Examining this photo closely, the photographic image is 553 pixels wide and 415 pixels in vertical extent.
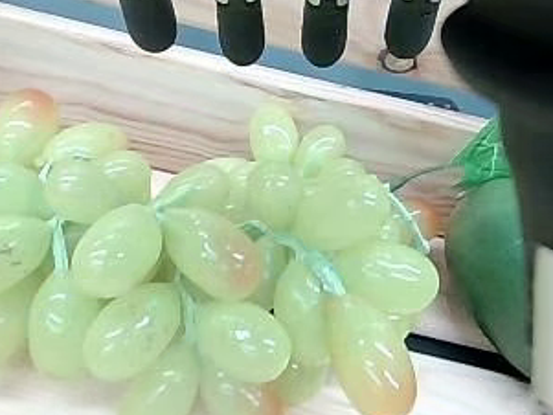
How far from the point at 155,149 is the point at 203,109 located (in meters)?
0.03

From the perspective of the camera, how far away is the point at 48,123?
0.21 metres

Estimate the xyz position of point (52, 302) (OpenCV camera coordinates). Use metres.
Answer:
(-0.063, 0.027, 0.166)

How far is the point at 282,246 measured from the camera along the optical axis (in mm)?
183

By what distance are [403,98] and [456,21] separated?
192 millimetres

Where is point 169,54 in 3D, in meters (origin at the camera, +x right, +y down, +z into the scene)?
(-0.044, -0.065, 0.248)

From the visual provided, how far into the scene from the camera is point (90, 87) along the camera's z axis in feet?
0.85

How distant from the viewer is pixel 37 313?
16.6 cm

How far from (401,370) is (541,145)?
10.5 cm

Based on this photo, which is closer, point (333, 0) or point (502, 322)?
point (333, 0)

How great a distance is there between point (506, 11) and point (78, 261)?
0.436 ft

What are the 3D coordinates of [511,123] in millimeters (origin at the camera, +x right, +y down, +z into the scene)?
(25, -9, 60)

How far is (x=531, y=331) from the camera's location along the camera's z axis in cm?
7.5

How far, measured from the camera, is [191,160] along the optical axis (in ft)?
0.90

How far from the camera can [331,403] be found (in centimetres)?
19.2

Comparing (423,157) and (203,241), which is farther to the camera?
(423,157)

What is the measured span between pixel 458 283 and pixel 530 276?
16.3 centimetres

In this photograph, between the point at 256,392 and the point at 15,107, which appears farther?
the point at 15,107

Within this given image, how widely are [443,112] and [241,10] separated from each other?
121 mm

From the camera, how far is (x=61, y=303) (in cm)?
16.6

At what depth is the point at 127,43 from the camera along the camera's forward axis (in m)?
0.25
